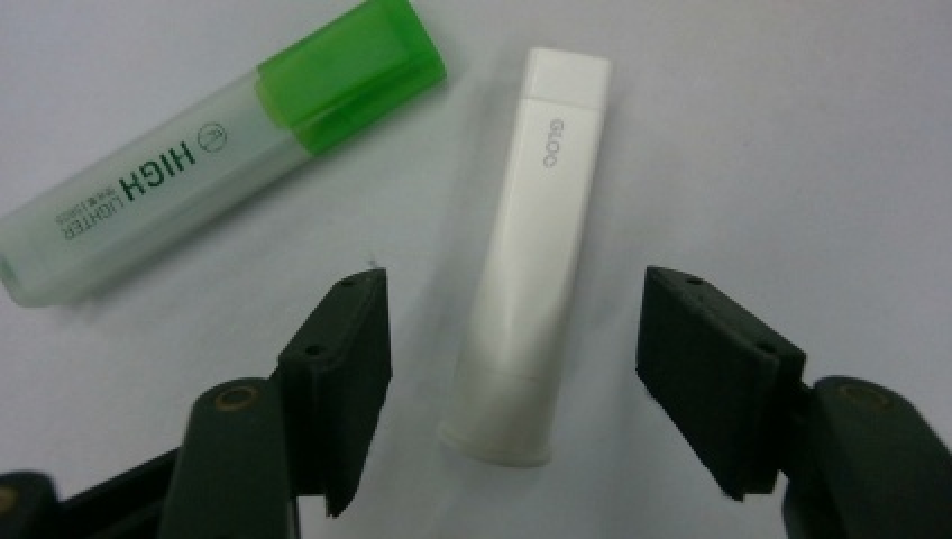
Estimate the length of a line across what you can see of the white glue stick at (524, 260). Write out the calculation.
Real size ~ 9.1 cm
Opposite edges: (492, 461), (558, 50)
Apparent size = sqrt((558 - 492)**2 + (461 - 50)**2) = 416 px
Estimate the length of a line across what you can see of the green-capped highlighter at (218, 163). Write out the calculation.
Real size ~ 2.4 cm
Opposite edges: (186, 110), (239, 198)
Apparent size = sqrt((239 - 186)**2 + (198 - 110)**2) = 103 px
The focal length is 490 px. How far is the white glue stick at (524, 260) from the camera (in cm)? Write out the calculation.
Distance from the camera = focal length * real size / apparent size = 490 * 9.1 / 416 = 10.7 cm
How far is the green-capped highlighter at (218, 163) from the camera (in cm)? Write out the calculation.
Distance from the camera = focal length * real size / apparent size = 490 * 2.4 / 103 = 11.4 cm
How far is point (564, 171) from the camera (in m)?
0.105
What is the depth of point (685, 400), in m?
0.083
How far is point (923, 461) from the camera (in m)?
0.053
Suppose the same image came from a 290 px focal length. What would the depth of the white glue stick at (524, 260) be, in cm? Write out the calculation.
Distance from the camera = focal length * real size / apparent size = 290 * 9.1 / 416 = 6.3 cm
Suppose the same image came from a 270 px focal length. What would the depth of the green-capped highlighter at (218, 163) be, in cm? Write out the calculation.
Distance from the camera = focal length * real size / apparent size = 270 * 2.4 / 103 = 6.3 cm
